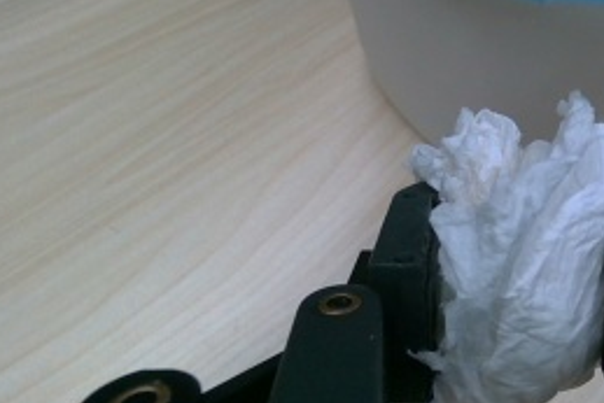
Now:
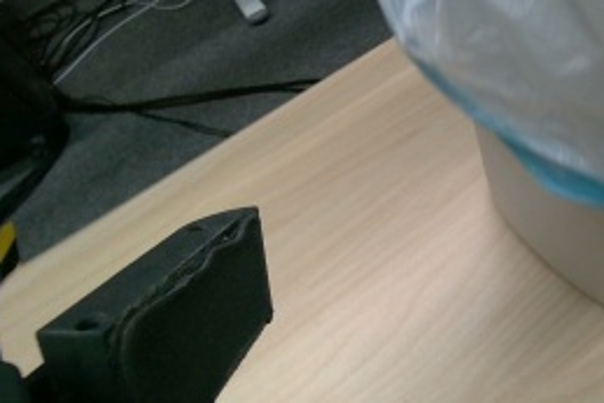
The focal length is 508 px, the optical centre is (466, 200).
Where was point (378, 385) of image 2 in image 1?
[200, 308]
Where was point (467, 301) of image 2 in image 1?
[329, 198]
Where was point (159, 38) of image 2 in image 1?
out of view
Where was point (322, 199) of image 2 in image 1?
[135, 67]
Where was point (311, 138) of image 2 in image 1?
out of view
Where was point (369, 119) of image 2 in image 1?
out of view
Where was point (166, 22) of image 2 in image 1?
out of view
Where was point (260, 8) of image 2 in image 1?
out of view
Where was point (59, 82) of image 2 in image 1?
out of view
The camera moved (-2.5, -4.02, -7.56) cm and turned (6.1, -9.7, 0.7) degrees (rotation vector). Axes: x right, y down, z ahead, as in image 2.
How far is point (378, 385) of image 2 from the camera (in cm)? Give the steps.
In image 1: (200, 308)
Lens distortion: small
Corrected for the turn = (200, 308) rotated by (-6.1, 9.7, -0.7) degrees = (298, 359)
Shift in x = 298 - 378 = -80 px
Pixels from centre = 298 - 466 = -168 px
Depth = (focal length * move right - pixels from centre * move ahead) / shift = (508 * (-2.5) - (-168) * (-7.56)) / (-80) = (-1270 - 1270.08) / (-80) = -2540.08 / (-80) = 31.8 cm
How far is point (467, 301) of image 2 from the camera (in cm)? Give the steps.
In image 1: (329, 198)
Lens distortion: small
Corrected for the turn = (329, 198) rotated by (-6.1, 9.7, -0.7) degrees = (418, 253)
Shift in x = 418 - 467 = -49 px
Pixels from centre = 418 - 466 = -48 px
Depth = (focal length * move right - pixels from centre * move ahead) / shift = (508 * (-2.5) - (-48) * (-7.56)) / (-49) = (-1270 - 362.88) / (-49) = -1632.88 / (-49) = 33.3 cm
